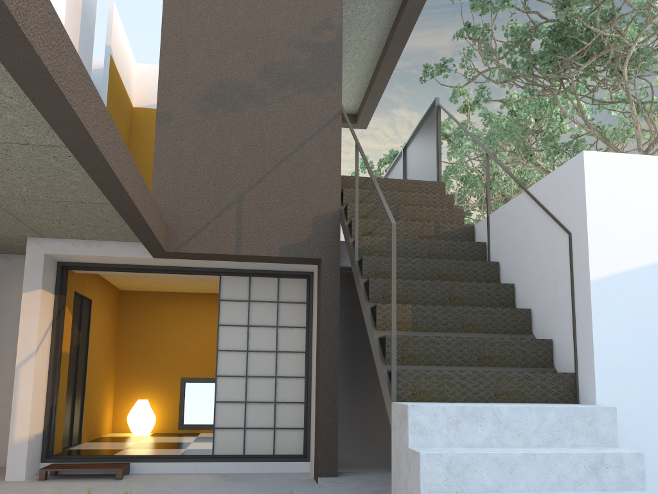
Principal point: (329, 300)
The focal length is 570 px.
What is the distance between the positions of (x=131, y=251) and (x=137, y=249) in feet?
0.18

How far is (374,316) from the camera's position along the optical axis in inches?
159

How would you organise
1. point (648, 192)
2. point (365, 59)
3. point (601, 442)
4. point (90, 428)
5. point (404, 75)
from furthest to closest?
point (404, 75)
point (365, 59)
point (90, 428)
point (648, 192)
point (601, 442)

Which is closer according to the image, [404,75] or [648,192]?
[648,192]

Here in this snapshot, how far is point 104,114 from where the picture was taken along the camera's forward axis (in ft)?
9.58

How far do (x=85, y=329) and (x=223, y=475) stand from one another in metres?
2.63

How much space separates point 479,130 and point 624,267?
6.92 meters

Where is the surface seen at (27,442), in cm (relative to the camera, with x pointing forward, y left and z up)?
(502, 267, -125)

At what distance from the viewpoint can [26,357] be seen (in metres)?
5.12

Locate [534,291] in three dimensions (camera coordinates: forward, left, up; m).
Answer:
(3.96, -1.43, 0.07)

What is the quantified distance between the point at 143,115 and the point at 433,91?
12.2 m

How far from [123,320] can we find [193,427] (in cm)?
188

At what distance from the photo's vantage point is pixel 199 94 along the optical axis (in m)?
5.36

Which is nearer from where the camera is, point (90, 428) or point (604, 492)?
point (604, 492)

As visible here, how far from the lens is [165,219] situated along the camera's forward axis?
203 inches

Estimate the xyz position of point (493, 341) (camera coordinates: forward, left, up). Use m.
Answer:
(3.62, -1.05, -0.26)

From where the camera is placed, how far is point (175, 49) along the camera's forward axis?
5.39 meters

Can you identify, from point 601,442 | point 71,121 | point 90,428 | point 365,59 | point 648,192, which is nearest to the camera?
point 71,121

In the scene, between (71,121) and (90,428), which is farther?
(90,428)

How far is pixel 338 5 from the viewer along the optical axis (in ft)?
18.7

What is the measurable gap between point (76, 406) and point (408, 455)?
16.1 ft

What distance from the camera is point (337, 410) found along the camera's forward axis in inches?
202

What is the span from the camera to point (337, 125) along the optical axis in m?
5.51
